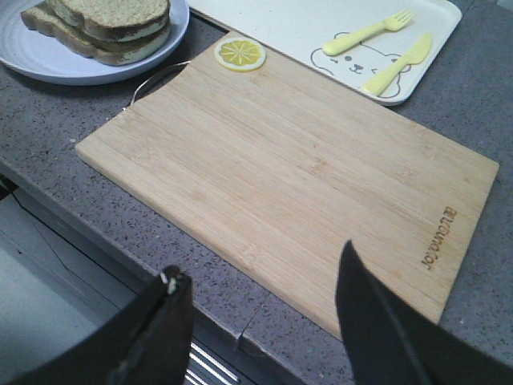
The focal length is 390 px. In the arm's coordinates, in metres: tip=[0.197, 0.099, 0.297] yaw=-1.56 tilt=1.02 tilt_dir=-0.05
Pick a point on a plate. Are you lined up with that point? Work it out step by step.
Plate: at (33, 54)
Where the gripper would land if lowered vertically: below the picture
Gap right in the picture ~ -0.232 m
Gap up in the picture ~ 0.340 m
Picture right, in the arm's axes = (cos(yaw), sin(yaw)) = (cos(-1.56), sin(-1.56)) = (0.011, -1.000)
Picture up, in the arm's axes = (-sin(yaw), cos(yaw)) = (1.000, 0.011)
Move = gap right * picture right + gap up * picture up = -0.232 * (0.011, -1.000) + 0.340 * (1.000, 0.011) = (0.337, 0.236) m
Goal = tip + move = (0.197, 0.099) + (0.337, 0.236) = (0.534, 0.335) m
Length of the move = sqrt(0.337**2 + 0.236**2) = 0.411 m
Lined up (within 0.02 m)? 0.411 >= 0.02, so no
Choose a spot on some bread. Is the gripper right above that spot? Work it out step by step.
Bread: at (109, 20)
Where the gripper would land if lowered vertically: below the picture
Gap right in the picture ~ -0.138 m
Gap up in the picture ~ 0.335 m
Picture right, in the arm's axes = (cos(yaw), sin(yaw)) = (cos(-1.56), sin(-1.56)) = (0.011, -1.000)
Picture up, in the arm's axes = (-sin(yaw), cos(yaw)) = (1.000, 0.011)
Move = gap right * picture right + gap up * picture up = -0.138 * (0.011, -1.000) + 0.335 * (1.000, 0.011) = (0.333, 0.142) m
Goal = tip + move = (0.197, 0.099) + (0.333, 0.142) = (0.530, 0.241) m
Length of the move = sqrt(0.333**2 + 0.142**2) = 0.362 m
Lined up (within 0.02 m)? 0.362 >= 0.02, so no
